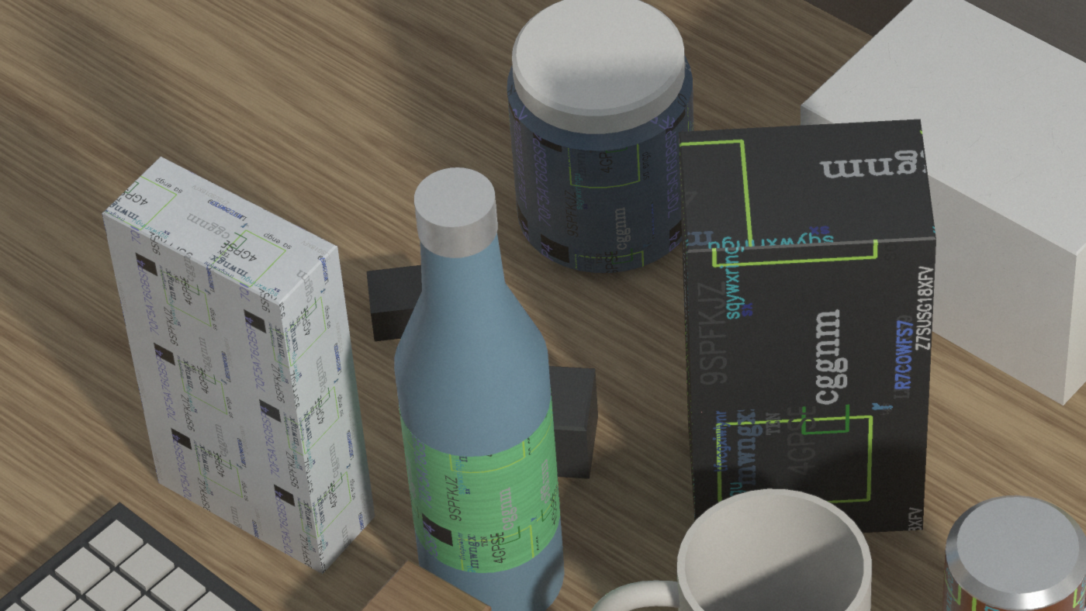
Would you say the block near column 392, row 299 lies more than 2 meters from where the camera is? Answer yes or no. -> no
Give me the direct distance from the jar near column 599, row 132 to the box near column 810, row 315. -> approximately 0.2 meters
Checking: how far is the point at column 392, row 151 from my camera right now? -> approximately 1.7 meters
Work out how far the bottle near column 477, row 409 is from the block near column 392, row 299. -> approximately 0.2 meters
